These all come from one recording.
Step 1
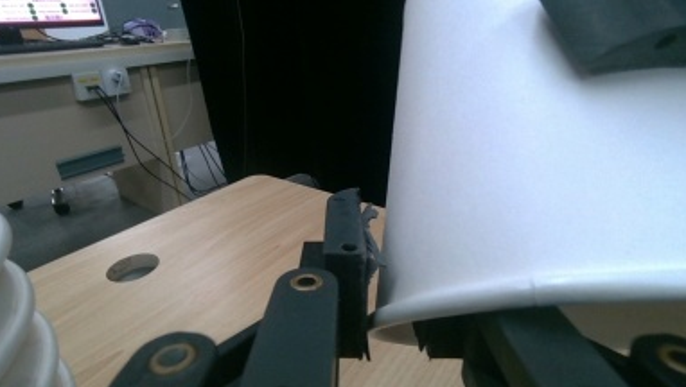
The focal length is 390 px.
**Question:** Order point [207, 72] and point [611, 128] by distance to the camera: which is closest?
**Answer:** point [611, 128]

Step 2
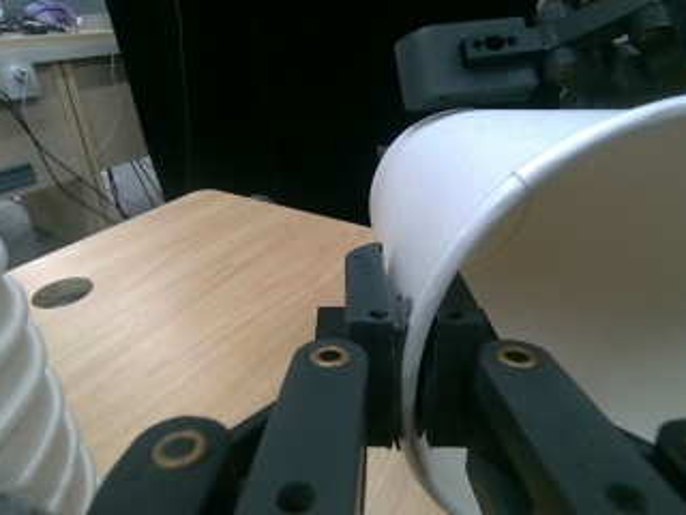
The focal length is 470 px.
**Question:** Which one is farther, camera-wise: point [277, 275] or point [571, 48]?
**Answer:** point [277, 275]

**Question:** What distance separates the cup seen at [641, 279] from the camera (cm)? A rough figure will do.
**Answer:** 15 cm

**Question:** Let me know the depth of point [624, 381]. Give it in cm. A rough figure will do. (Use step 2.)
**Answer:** 15 cm

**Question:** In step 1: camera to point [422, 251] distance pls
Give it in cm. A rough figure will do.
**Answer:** 8 cm

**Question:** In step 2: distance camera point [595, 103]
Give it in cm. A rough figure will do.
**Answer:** 15 cm

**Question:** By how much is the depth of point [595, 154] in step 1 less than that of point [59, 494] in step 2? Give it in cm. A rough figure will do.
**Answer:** 4 cm

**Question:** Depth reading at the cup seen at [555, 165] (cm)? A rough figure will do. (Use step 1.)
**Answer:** 7 cm

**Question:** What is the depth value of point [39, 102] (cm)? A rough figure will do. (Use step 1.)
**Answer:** 121 cm

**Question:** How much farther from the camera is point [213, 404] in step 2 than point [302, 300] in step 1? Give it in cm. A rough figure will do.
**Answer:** 23 cm

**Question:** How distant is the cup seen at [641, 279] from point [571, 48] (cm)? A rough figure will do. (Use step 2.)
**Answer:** 8 cm

